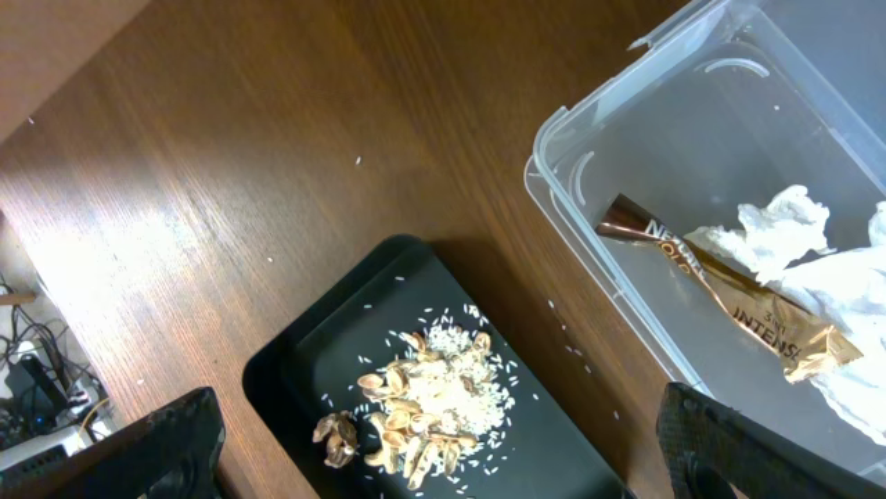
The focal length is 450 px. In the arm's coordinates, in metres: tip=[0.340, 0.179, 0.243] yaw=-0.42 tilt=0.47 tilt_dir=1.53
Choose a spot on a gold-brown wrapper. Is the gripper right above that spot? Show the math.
Gold-brown wrapper: pixel (807, 341)
Where the gripper would land: (504, 289)
Gap right in the image ≈ 0.188 m
Gap up in the image ≈ -0.023 m
Image right, in the arm's axes = (cos(yaw), sin(yaw)) = (cos(-0.42), sin(-0.42)) = (0.913, -0.408)
Image up, in the arm's axes = (-sin(yaw), cos(yaw)) = (0.408, 0.913)
Move = gap right * image right + gap up * image up = 0.188 * (0.913, -0.408) + (-0.023) * (0.408, 0.913) = (0.162, -0.098) m
Target = tip + move = (0.340, 0.179) + (0.162, -0.098) = (0.502, 0.081) m
Distance to move = sqrt(0.162^2 + (-0.098)^2) = 0.189 m
Lined up (within 0.02 m)? 0.189 >= 0.02, so no
